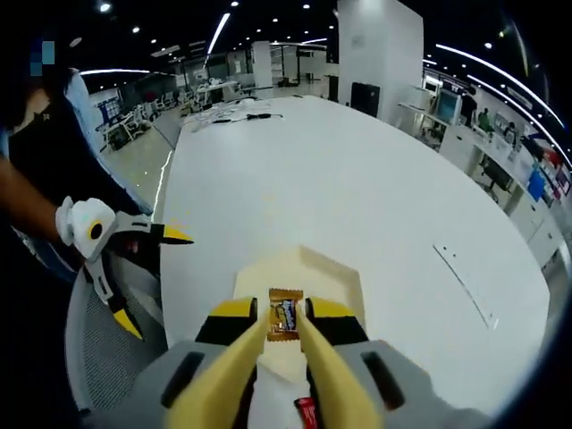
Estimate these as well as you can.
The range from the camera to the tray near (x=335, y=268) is 30cm.
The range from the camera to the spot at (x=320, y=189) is 48cm.
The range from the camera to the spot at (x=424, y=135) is 214cm.
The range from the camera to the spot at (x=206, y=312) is 27cm.
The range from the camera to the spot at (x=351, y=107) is 226cm.
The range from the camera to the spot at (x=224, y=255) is 35cm.
